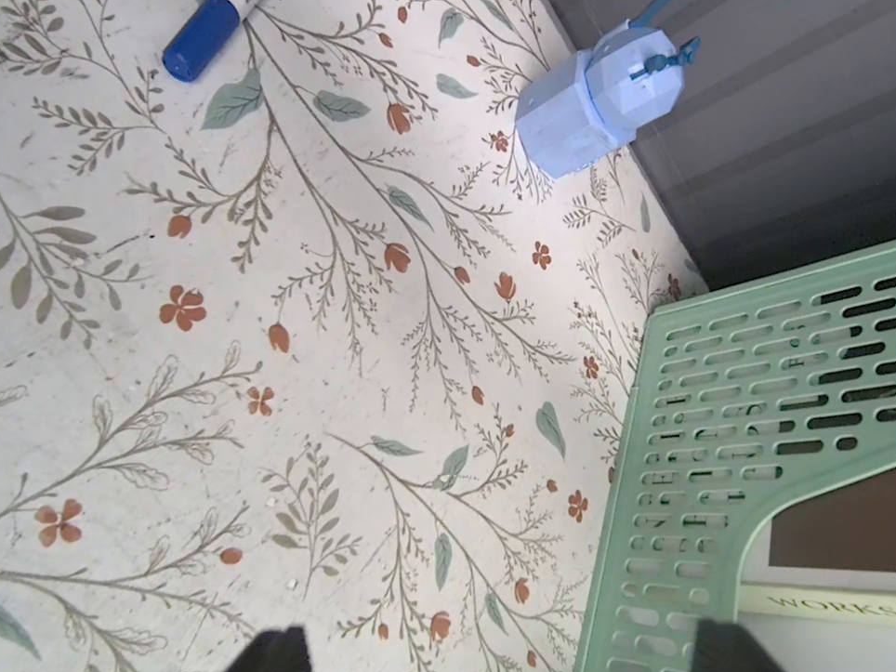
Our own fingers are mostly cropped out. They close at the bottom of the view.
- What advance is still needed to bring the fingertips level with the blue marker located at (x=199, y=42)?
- Roughly 21.4 centimeters ahead of the tips.
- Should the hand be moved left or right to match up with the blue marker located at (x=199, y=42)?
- I'd say left.
